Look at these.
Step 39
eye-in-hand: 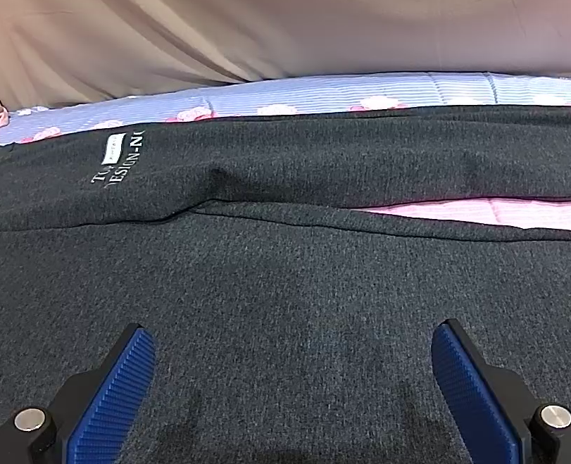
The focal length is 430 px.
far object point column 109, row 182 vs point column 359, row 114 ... Point column 359, row 114.
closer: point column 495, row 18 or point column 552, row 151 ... Point column 552, row 151.
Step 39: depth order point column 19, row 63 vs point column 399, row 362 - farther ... Point column 19, row 63.
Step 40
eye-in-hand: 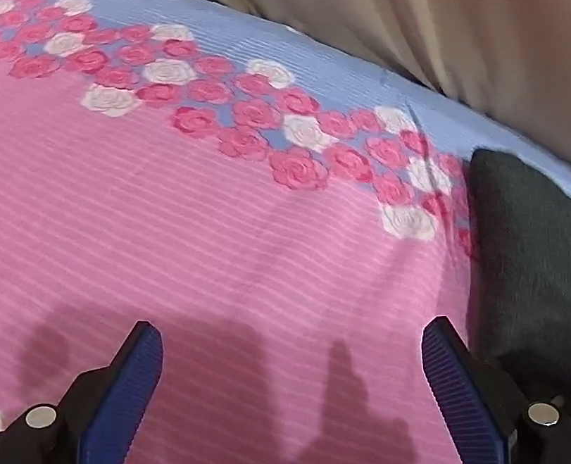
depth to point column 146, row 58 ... 31.0 centimetres.
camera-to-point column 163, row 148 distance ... 24.9 centimetres.
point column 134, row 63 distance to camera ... 30.1 centimetres.
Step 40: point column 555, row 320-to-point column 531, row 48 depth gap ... 8.0 centimetres.
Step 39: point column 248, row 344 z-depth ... 21.1 centimetres.
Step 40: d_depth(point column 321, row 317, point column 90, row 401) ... 12.3 centimetres.
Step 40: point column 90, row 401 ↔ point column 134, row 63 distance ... 28.6 centimetres.
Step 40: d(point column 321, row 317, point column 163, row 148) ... 13.5 centimetres.
